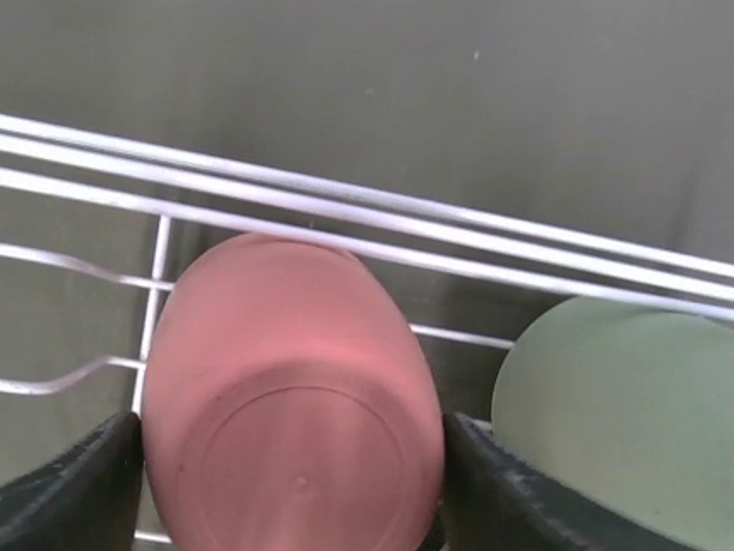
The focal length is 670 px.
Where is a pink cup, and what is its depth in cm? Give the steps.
Position in the image: (293, 425)
Opposite edges: (142, 421), (440, 421)
Size in pixels = 440 − 142 = 298 px
Actual size ≈ 5.6 cm
Distance = focal length × actual size ÷ size in pixels = 670 × 5.6 ÷ 298 = 12.6 cm
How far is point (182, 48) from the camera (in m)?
0.220
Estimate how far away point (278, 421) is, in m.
0.117
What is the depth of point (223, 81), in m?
0.223
